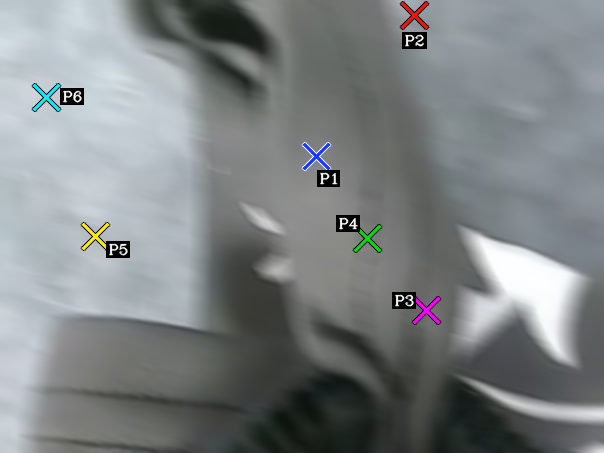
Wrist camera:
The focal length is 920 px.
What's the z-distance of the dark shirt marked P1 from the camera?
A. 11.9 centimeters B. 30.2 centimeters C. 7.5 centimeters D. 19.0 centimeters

A.

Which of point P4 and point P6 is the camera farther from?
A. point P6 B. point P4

A.

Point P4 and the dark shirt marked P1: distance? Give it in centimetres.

1.2 centimeters

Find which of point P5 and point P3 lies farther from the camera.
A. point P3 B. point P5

B.

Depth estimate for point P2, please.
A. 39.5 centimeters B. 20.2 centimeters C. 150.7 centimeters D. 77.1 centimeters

B.

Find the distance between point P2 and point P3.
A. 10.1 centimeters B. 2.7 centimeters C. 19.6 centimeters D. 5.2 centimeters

A.

